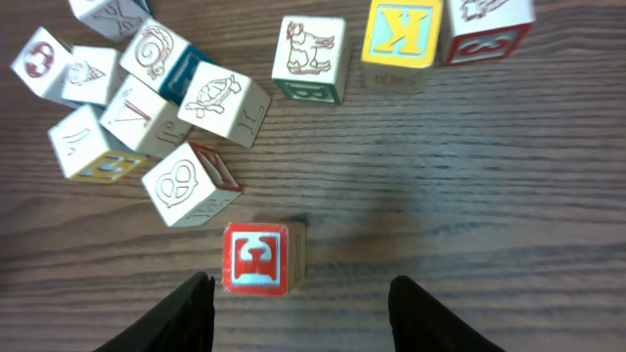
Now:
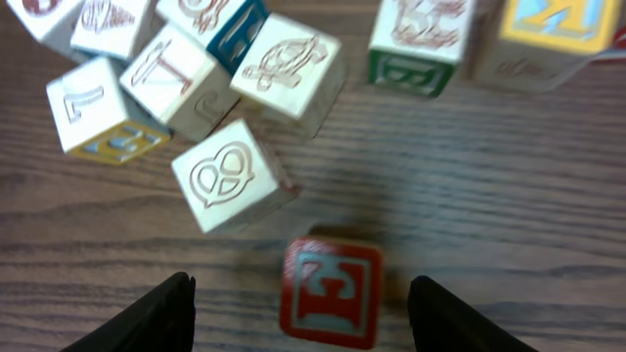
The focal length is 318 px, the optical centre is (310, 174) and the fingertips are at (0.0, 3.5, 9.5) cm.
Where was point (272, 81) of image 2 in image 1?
[205, 111]
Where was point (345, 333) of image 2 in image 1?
[267, 285]
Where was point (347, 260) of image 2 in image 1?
[265, 234]
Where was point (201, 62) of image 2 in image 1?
[156, 102]
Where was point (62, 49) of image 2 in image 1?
[57, 100]
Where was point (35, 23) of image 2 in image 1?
[36, 84]
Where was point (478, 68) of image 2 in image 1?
[365, 80]
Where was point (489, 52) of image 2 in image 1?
[364, 69]
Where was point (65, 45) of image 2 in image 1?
[59, 97]
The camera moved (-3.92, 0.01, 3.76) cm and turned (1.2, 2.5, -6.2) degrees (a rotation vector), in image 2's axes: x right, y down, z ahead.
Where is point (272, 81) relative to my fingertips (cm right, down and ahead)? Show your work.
Same point in image 1: (205, 111)
Lens distortion: small
Corrected for the turn = (205, 111) rotated by (-1.2, -2.5, 6.2) degrees = (197, 105)
Parallax in x = 197 - 272 = -75 px
Pixels from centre = 197 - 310 = -113 px
Depth = (focal length · move right - pixels from centre · move ahead) / parallax = (318 · (-3.92) - (-113) · 3.76) / (-75) = (-1246.56 - (-424.88)) / (-75) = -821.68 / (-75) = 11.0 cm
Right of the camera = (x - centre x) · depth / focal length = (272 - 310) · 11.0 / 318 = -1.3 cm
Down from the camera = (y - centre y) · depth / focal length = (81 - 174) · 11.0 / 318 = -3.2 cm
Offset = (right, down, depth) - fingertips = (-1.3, -3.2, 11.0) - (0.0, 3.5, 9.5) = (-1.3, -6.7, 1.5) cm
Between the fingers? no
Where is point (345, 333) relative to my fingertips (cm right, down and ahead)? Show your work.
Same point in image 1: (267, 285)
Lens distortion: small
Corrected for the turn = (267, 285) rotated by (-1.2, -2.5, 6.2) degrees = (240, 287)
Parallax in x = 240 - 345 = -105 px
Pixels from centre = 240 - 310 = -70 px
Depth = (focal length · move right - pixels from centre · move ahead) / parallax = (318 · (-3.92) - (-70) · 3.76) / (-105) = (-1246.56 - (-263.2)) / (-105) = -983.36 / (-105) = 9.4 cm
Right of the camera = (x - centre x) · depth / focal length = (345 - 310) · 9.4 / 318 = 1.0 cm
Down from the camera = (y - centre y) · depth / focal length = (333 - 174) · 9.4 / 318 = 4.7 cm
Offset = (right, down, depth) - fingertips = (1.0, 4.7, 9.4) - (0.0, 3.5, 9.5) = (1.0, 1.2, -0.1) cm
Between the fingers? maybe
